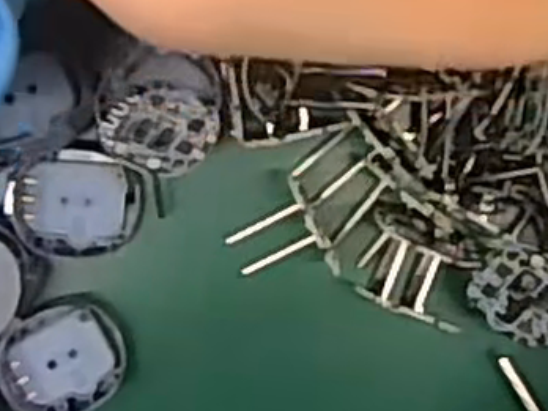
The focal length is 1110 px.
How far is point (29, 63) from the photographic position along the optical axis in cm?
23.3

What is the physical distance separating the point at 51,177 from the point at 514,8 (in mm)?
152

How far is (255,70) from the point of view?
0.752 ft

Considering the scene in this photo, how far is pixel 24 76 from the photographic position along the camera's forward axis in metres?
0.233

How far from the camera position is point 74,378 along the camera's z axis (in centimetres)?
25.1

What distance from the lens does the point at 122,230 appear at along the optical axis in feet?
0.819

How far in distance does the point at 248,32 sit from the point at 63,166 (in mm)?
133

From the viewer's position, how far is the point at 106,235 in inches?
9.81

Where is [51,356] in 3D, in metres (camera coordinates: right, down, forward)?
(-0.051, 0.034, 0.251)

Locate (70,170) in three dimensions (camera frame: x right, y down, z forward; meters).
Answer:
(-0.046, -0.008, 0.248)

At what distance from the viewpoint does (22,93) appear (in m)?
0.233

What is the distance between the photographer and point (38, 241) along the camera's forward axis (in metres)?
0.246

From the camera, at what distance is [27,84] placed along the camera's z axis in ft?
0.764

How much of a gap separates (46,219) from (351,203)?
69 millimetres

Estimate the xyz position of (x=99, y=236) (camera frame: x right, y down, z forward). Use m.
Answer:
(-0.039, 0.007, 0.249)
